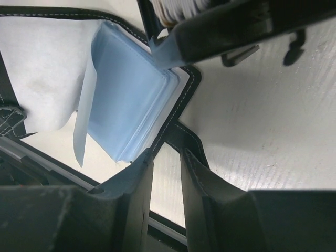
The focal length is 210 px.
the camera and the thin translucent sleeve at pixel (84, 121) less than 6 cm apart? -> No.
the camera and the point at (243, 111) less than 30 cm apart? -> Yes.
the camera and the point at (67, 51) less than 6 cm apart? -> No.
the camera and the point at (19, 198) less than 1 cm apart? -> No.
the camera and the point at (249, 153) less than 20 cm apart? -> Yes.
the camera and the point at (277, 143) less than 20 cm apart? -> Yes.
